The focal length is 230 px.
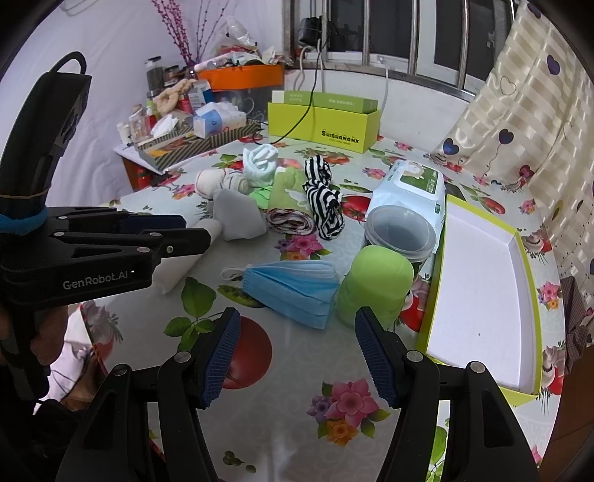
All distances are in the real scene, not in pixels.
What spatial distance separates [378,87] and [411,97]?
97mm

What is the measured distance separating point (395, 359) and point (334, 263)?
0.559 ft

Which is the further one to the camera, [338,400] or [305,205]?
[305,205]

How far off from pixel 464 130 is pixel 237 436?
2.298ft

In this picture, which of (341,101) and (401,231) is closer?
(401,231)

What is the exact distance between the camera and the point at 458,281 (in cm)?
21.8

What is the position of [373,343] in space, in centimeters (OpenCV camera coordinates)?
(3.2, 3.8, 8.7)

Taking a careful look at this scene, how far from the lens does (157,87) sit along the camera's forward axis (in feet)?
2.251

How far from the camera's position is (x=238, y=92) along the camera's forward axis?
575 mm

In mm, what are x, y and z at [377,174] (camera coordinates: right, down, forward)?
(154, -149, 399)

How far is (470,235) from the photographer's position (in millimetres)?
277

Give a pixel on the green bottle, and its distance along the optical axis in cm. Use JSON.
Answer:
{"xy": [375, 286], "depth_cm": 14.8}

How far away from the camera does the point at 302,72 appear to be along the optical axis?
22.07 inches

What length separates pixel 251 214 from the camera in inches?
9.55

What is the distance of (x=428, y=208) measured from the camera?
0.733 ft

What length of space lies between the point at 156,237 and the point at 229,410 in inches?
5.21

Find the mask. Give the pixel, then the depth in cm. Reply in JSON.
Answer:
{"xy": [293, 289], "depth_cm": 18.4}

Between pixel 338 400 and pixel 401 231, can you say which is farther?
pixel 401 231

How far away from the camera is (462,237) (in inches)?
10.73

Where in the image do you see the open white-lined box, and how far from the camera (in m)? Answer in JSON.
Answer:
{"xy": [483, 289], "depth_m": 0.206}
